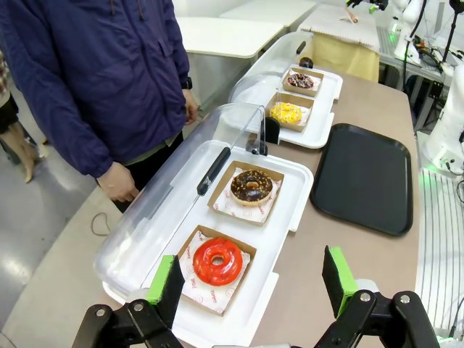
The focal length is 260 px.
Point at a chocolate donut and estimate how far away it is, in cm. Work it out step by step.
Pixel: (251, 186)
Edges: (230, 187), (272, 187)
Size in the image = 272 - 230 = 42 px
Actual size ≈ 9.1 cm
Distance from the camera = focal length × actual size / size in the image = 260 × 9.1 / 42 = 56.3 cm
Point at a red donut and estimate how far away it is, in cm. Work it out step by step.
Pixel: (222, 249)
Edges: (193, 262), (242, 262)
Size in the image = 242 - 193 = 49 px
Actual size ≈ 8.8 cm
Distance from the camera = focal length × actual size / size in the image = 260 × 8.8 / 49 = 46.7 cm
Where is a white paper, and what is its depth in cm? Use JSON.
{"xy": [214, 297], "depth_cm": 44.6}
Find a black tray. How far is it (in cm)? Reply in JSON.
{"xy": [363, 180], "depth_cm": 61.4}
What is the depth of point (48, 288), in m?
1.257
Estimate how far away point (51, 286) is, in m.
1.273
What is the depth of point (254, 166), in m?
0.621
